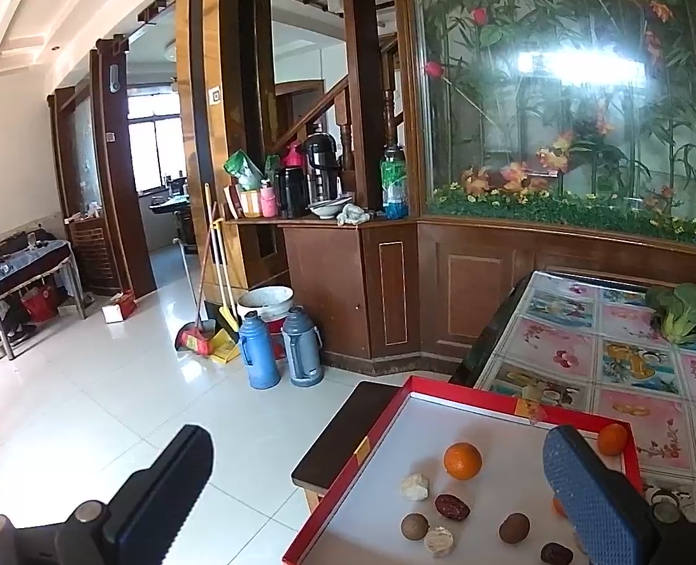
the surface at (x=230, y=441) distance from viewpoint: 1.5 meters
estimated depth of the surface at (x=270, y=464): 1.3 meters
the surface at (x=109, y=292) z distance from camera: 3.4 meters
camera range to the surface at (x=383, y=160): 1.6 meters
depth at the surface at (x=614, y=445): 0.3 meters
the surface at (x=211, y=182) depth: 2.0 meters
